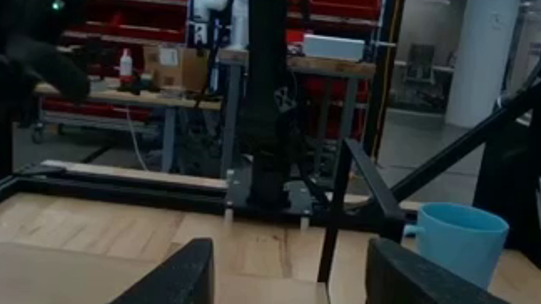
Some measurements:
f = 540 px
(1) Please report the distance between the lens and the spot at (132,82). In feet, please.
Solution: 11.1
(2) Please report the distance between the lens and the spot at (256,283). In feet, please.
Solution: 1.6
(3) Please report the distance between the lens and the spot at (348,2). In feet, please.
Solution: 11.1
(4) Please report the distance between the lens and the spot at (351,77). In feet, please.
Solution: 9.0
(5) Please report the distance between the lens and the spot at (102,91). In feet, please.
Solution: 10.2
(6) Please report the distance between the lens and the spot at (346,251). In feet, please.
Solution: 2.3
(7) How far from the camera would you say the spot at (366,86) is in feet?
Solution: 10.5
